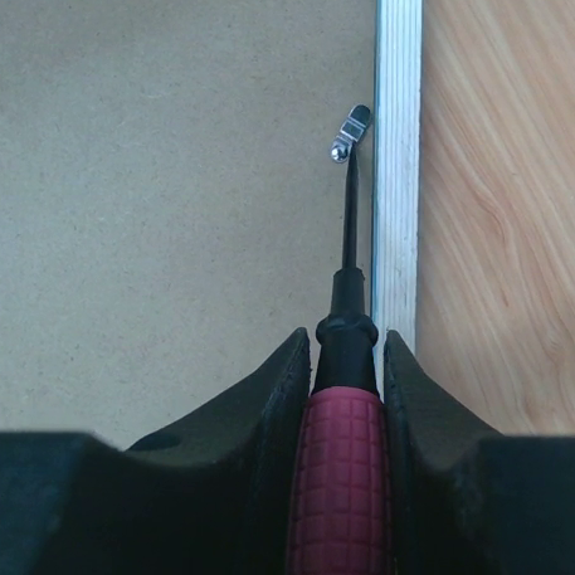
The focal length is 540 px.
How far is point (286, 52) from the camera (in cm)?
20.4
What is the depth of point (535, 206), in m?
0.221
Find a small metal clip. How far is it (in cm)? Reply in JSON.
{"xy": [356, 123], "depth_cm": 20.4}
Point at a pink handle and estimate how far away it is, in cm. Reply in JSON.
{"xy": [339, 521], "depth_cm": 9.9}
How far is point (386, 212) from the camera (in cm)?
20.4
